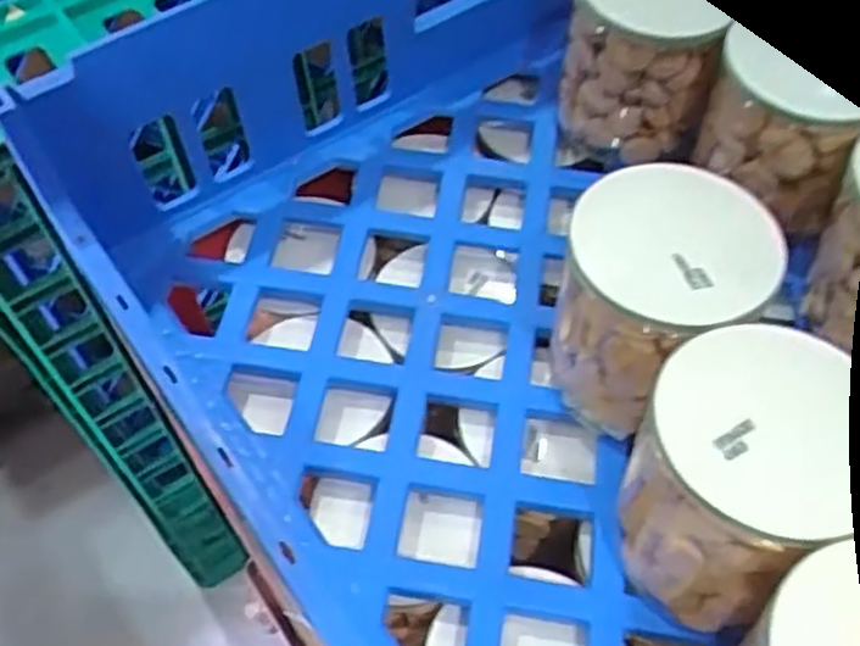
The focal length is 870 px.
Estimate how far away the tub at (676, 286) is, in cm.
45.3
